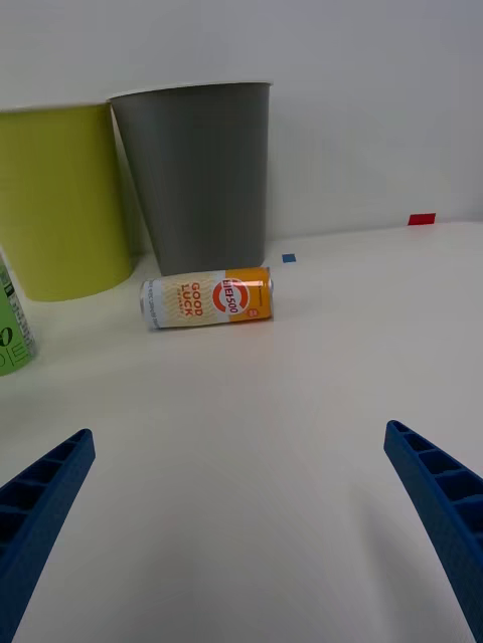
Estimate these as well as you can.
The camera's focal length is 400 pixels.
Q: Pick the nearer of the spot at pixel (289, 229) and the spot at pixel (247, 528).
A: the spot at pixel (247, 528)
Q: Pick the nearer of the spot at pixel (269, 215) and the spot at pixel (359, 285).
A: the spot at pixel (359, 285)
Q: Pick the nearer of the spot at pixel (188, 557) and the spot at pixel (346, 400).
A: the spot at pixel (188, 557)
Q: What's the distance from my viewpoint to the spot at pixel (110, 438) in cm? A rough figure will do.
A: 28 cm
